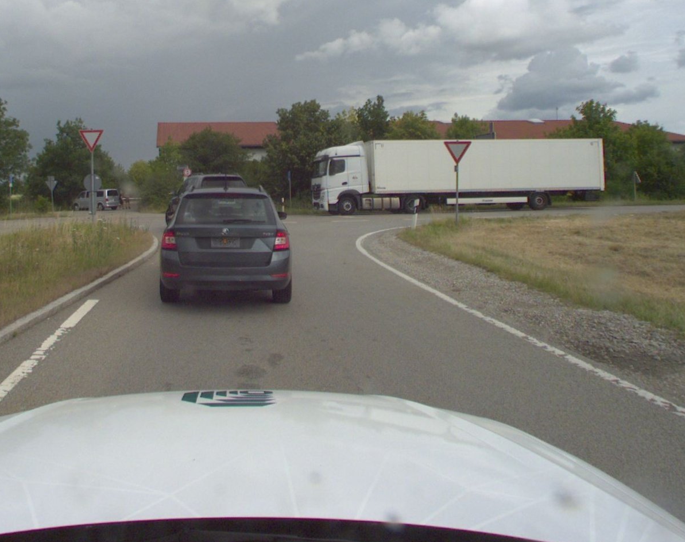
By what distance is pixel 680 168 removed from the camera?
49.8 meters

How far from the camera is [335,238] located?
15.8 metres

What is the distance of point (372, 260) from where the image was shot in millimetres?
11546

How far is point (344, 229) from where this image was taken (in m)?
18.4

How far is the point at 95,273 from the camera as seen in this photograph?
7.70m

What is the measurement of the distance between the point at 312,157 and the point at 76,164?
82.5 ft

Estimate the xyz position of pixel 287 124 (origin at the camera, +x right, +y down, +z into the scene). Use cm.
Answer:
(-430, -1102, 4187)

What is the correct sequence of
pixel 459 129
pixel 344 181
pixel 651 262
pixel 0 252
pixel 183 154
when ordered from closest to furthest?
pixel 0 252 < pixel 651 262 < pixel 344 181 < pixel 183 154 < pixel 459 129

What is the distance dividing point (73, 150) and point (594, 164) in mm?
42654

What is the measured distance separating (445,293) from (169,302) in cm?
399

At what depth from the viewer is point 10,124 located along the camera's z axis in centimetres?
3532

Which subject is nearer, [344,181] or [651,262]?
[651,262]

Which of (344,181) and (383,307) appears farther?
(344,181)

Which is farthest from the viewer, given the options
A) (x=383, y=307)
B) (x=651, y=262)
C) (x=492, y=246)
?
(x=492, y=246)

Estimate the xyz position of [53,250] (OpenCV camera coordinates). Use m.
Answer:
(-5.46, -0.31, 9.72)

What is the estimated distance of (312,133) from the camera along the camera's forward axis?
41.6 metres

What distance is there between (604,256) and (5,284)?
36.9ft

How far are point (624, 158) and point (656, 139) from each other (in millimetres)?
4476

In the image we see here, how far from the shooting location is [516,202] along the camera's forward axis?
3352 centimetres

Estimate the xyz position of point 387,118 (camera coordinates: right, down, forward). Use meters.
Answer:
(3.66, -13.21, 49.24)

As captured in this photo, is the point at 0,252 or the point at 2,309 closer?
the point at 2,309

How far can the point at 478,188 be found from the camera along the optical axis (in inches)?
1287

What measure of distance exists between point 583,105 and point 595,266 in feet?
144
